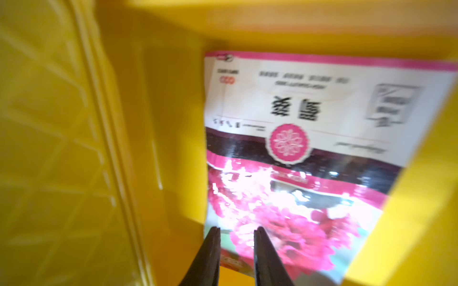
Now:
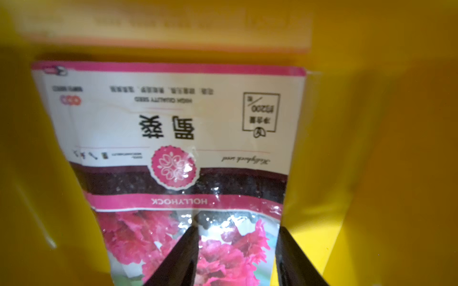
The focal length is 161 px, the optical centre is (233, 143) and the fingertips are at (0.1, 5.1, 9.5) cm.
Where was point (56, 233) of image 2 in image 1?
[165, 179]
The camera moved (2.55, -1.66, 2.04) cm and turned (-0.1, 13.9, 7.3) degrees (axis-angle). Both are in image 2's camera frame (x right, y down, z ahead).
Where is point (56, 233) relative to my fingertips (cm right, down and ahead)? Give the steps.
In image 1: (165, 179)
Lens distortion: small
Corrected for the turn = (165, 179) rotated by (0.1, -13.9, -7.3) degrees = (119, 196)
Disparity in x = 119 - 56 = 63 px
Pixels from centre = 119 - 233 = -114 px
Depth = (focal length * move right - pixels from centre * move ahead) / disparity = (161 * 2.55 - (-114) * 2.04) / 63 = (410.55 - (-232.56)) / 63 = 643.11 / 63 = 10.2 cm
Right of the camera ~ -11.3 cm
Down from the camera ~ 5.3 cm
From the fingertips = (right, down, depth) - fingertips = (-11.3, 5.3, 10.2) - (0.1, 5.1, 9.5) = (-11.4, 0.2, 0.7) cm
Between the fingers? no
